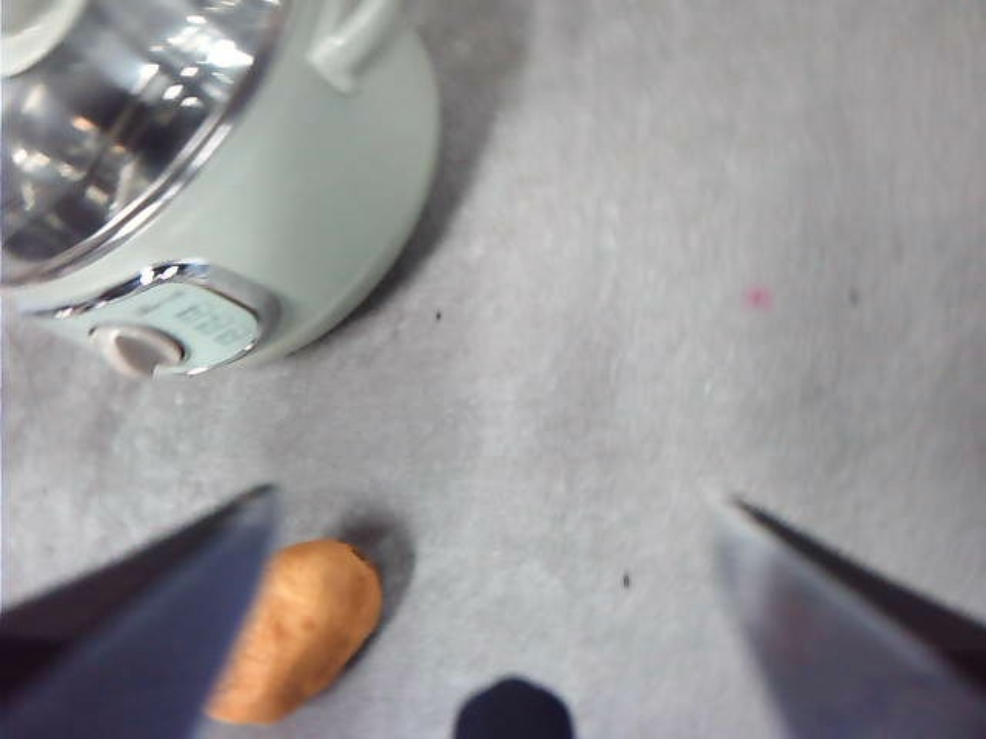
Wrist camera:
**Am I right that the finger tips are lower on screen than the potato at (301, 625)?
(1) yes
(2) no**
2

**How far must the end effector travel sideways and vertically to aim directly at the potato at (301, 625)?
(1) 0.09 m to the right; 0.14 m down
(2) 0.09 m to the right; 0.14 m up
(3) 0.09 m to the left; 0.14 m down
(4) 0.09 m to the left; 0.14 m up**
3

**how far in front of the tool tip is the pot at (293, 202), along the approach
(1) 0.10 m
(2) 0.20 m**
2

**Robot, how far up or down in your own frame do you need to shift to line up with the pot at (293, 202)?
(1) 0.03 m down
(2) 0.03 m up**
2

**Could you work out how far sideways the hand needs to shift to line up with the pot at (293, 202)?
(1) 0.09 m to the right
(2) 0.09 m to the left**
2

